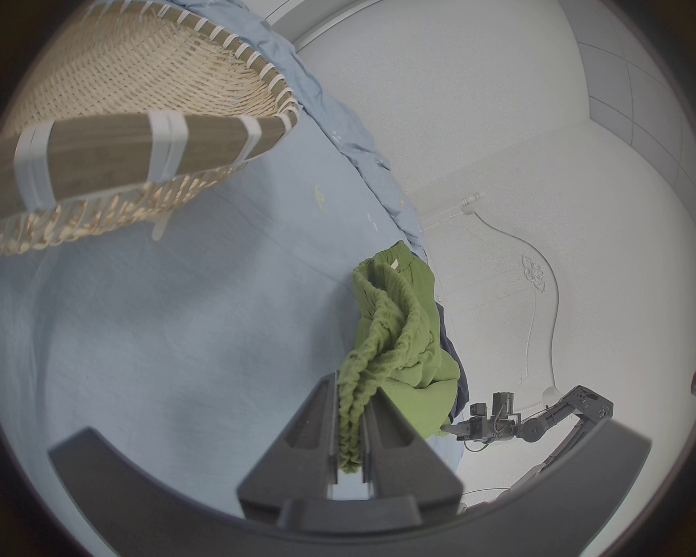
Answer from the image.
Question: Tell me whether the surface at (480, 258) is closer to the camera than the surface at (485, 355).
Answer: No.

Question: Tell me whether the surface at (447, 135) is closer to the camera than the surface at (272, 408).
Answer: No.

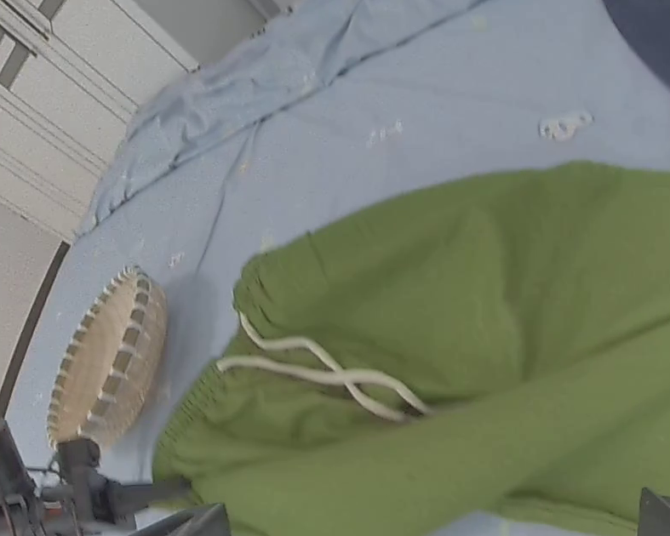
Question: Tell me whether the surface at (117, 396) is closer to the camera than the surface at (577, 74).
Answer: No.

Question: Tell me whether the surface at (479, 276) is closer to the camera than the surface at (221, 230).
Answer: Yes.

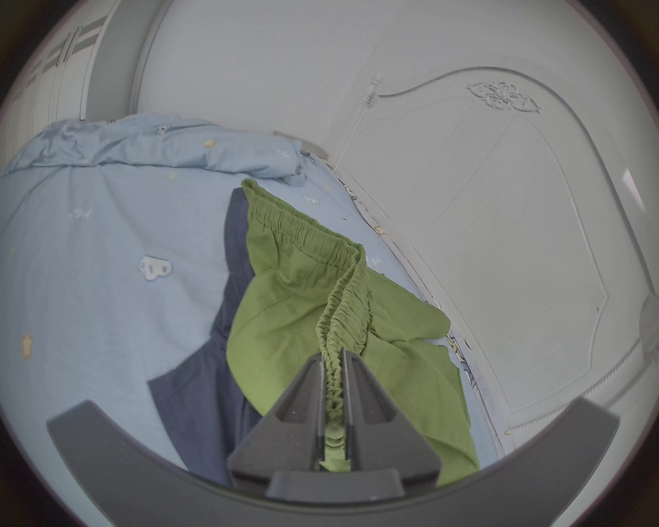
Question: Tell me whether the surface at (298, 102) is closer to the camera than the surface at (232, 339).
Answer: No.

Question: Tell me whether the surface at (345, 125) is closer to the camera than the surface at (358, 161).
Answer: No.

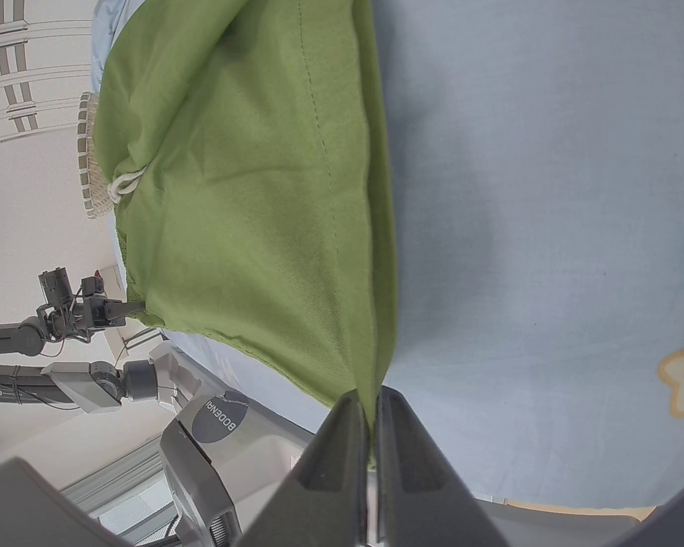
Question: Tell me whether the surface at (339, 165) is closer to the camera than the surface at (458, 65).
Answer: No.

Question: Tell me whether the surface at (529, 237) is closer to the camera than the surface at (442, 365).
Answer: Yes.

